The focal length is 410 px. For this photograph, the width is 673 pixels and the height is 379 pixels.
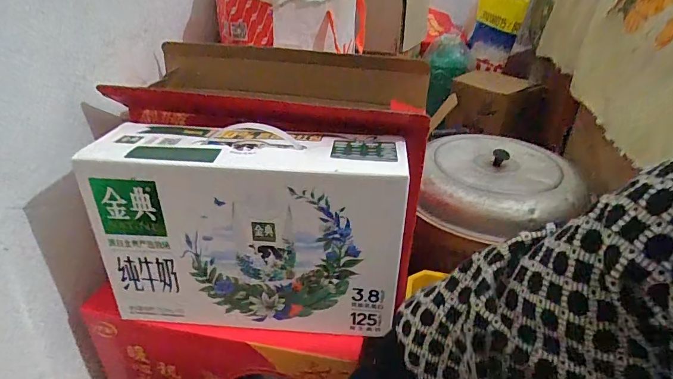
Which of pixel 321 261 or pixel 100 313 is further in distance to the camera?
pixel 100 313

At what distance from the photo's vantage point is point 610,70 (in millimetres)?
783

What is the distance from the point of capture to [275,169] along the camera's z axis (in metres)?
0.383

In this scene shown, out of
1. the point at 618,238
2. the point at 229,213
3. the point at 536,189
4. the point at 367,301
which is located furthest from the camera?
the point at 536,189

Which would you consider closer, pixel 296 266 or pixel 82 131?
pixel 296 266

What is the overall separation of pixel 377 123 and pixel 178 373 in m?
0.396

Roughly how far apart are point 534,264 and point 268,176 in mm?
235

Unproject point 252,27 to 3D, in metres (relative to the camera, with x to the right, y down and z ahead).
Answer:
(-0.130, -0.250, 0.630)

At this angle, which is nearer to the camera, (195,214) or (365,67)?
(195,214)

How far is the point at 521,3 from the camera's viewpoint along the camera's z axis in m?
1.183

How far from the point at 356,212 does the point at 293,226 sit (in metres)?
0.066

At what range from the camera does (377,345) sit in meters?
0.460

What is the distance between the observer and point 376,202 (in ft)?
1.289

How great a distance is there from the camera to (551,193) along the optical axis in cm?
66.6

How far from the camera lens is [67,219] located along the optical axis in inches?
19.50

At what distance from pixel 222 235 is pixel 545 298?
0.996ft

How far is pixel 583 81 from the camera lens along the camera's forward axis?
0.856 metres

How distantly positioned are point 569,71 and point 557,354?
0.847m

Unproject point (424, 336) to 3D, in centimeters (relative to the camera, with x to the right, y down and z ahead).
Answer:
(6.6, 11.0, 30.7)

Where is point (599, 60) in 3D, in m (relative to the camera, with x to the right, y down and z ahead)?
(0.528, -0.259, 0.820)

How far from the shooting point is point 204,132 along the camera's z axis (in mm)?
456

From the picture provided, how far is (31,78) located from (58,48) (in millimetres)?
50

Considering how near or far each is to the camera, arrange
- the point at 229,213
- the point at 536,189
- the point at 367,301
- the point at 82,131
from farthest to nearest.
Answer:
the point at 536,189 → the point at 82,131 → the point at 367,301 → the point at 229,213
